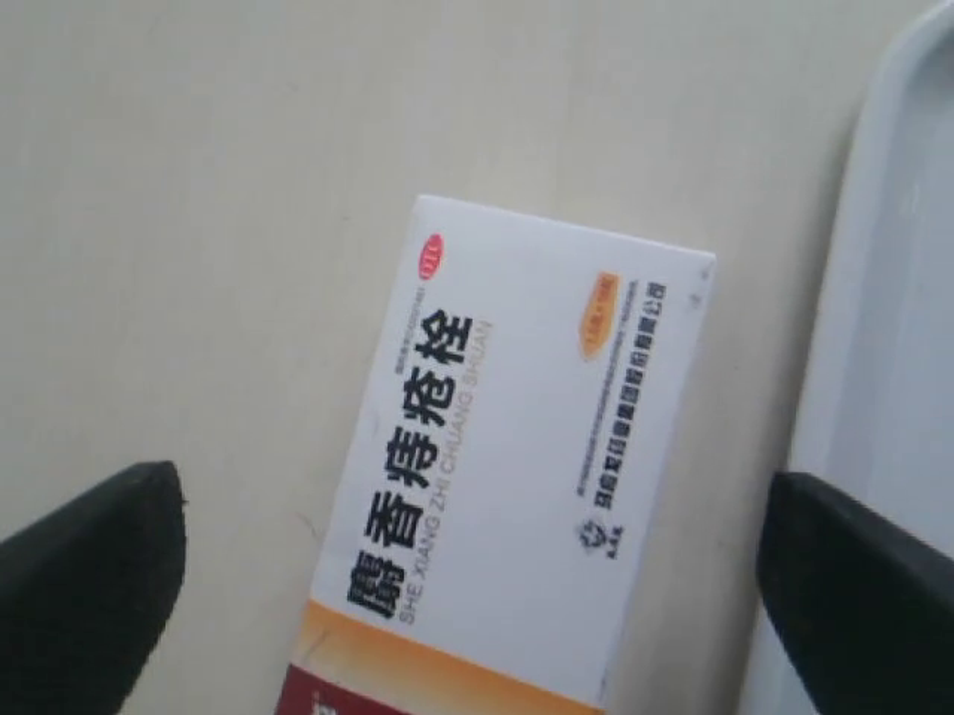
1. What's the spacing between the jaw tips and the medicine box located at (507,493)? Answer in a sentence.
From the end effector fingertips to the medicine box located at (507,493) it is 10 millimetres.
